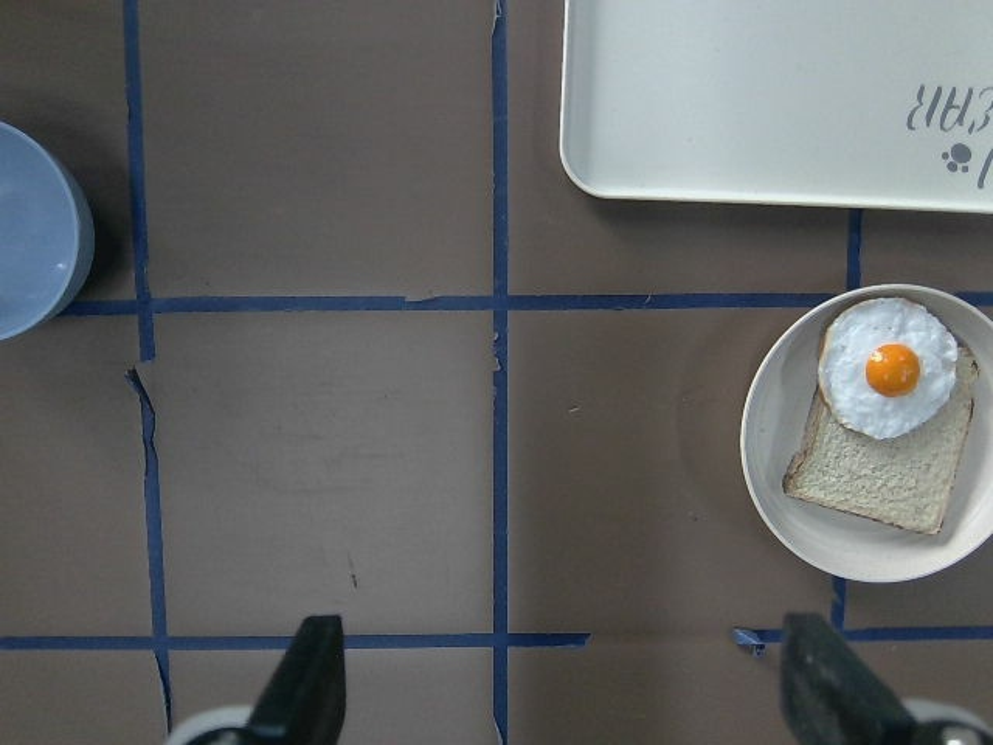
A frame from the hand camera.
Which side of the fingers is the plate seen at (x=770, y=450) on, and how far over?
right by 168 mm

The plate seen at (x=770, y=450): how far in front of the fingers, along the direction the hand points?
329 mm

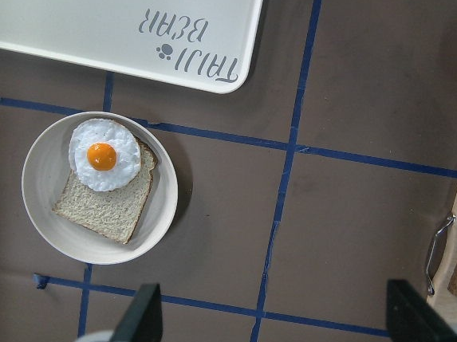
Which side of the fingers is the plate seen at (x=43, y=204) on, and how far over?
left by 274 mm

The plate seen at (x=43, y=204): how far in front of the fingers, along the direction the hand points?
319 mm

